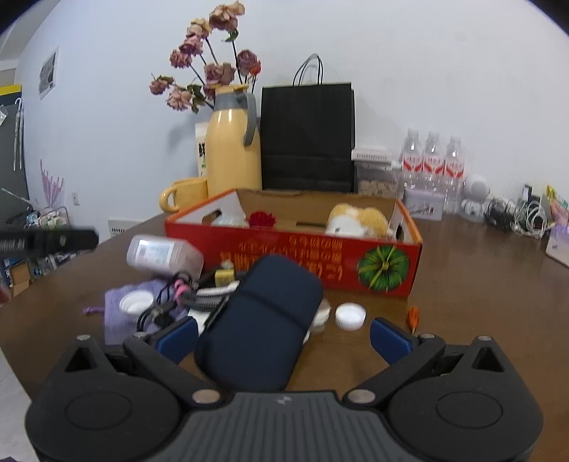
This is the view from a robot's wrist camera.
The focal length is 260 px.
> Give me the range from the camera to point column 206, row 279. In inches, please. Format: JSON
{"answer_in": 11.3}
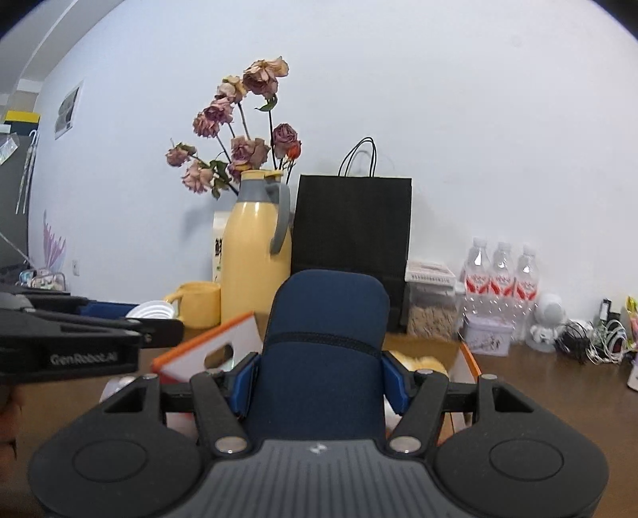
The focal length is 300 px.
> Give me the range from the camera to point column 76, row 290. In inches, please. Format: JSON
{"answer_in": 49.1}
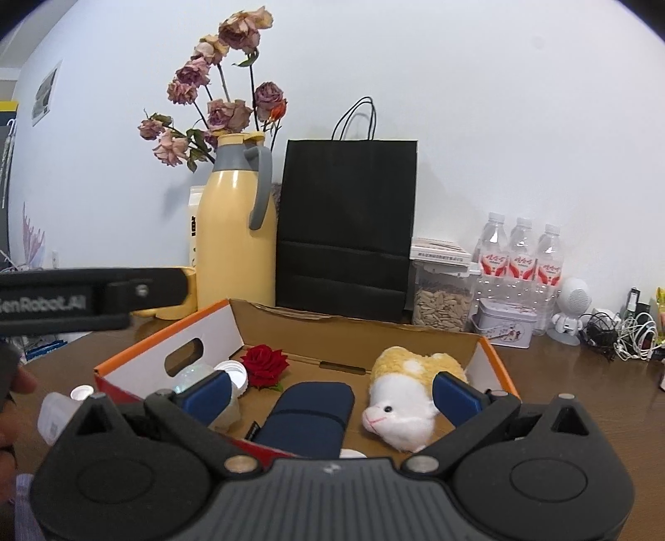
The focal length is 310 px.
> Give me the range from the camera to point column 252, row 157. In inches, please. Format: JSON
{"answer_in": 16.8}
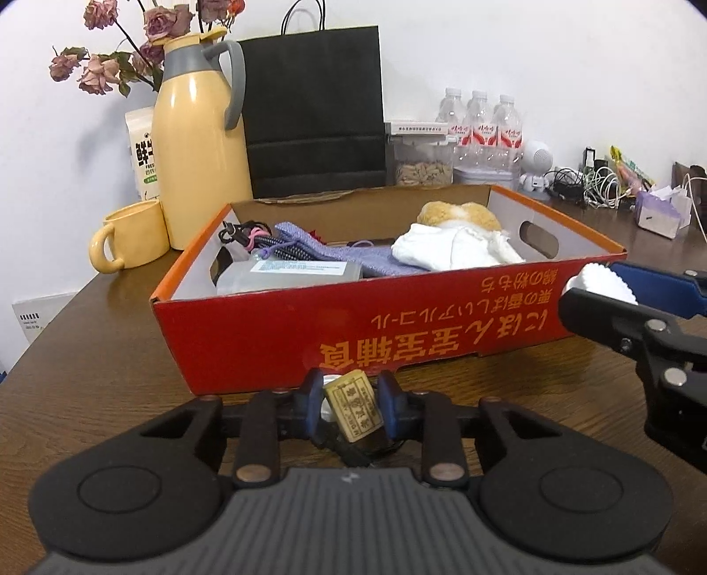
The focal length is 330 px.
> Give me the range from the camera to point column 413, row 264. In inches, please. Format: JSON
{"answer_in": 9.3}
